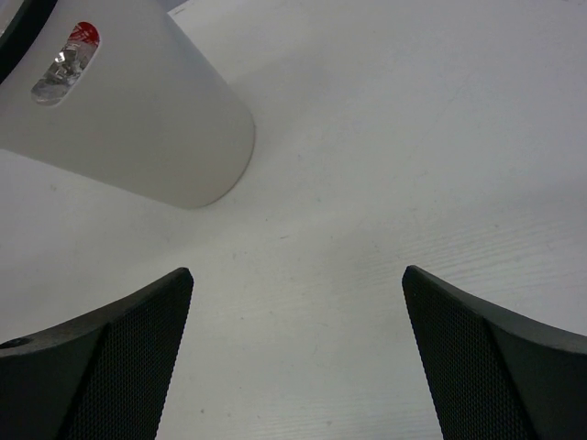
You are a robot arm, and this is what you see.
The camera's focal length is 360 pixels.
> distance from camera to point column 420, row 318 (centimetres)?
13.0 centimetres
> What's the camera's distance to point column 391, row 304 (centimetres)?
31.3 centimetres
> I'd like the distance from the camera to point column 404, row 198. Use centimetres.
33.4 centimetres
> What's the distance to point column 361, row 82 from the camera position (centimetres)?
38.5 centimetres
> Camera-to-point column 196, row 324 range (centimetres)?
39.1 centimetres
> Give me the difference in range between point column 32, row 291 and point column 150, row 172, the first being farther. Use centimetres.
18.9 centimetres
